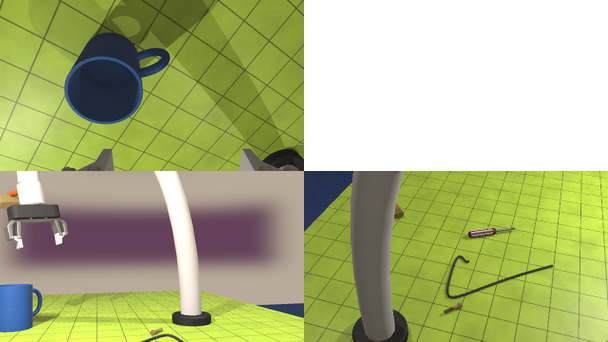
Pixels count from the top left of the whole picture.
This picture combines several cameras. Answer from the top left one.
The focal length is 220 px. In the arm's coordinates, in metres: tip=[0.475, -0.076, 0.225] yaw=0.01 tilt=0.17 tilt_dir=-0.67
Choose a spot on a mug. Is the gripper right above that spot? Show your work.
Mug: pixel (109, 79)
Going straight down, the gripper lands at: (151, 65)
Gap right in the picture ~ -0.059 m
Gap up in the picture ~ -0.016 m
Picture right, in the arm's axes = (cos(yaw), sin(yaw)) = (cos(0.01), sin(0.01)) = (1.000, 0.010)
Picture up, in the arm's axes = (-sin(yaw), cos(yaw)) = (-0.010, 1.000)
Move = gap right * picture right + gap up * picture up = -0.059 * (1.000, 0.010) + (-0.016) * (-0.010, 1.000) = (-0.059, -0.017) m
Target = tip + move = (0.475, -0.076) + (-0.059, -0.017) = (0.416, -0.093) m
Distance to move = sqrt((-0.059)**2 + (-0.017)**2) = 0.061 m
Lined up (within 0.02 m)? 0.061 >= 0.02, so no
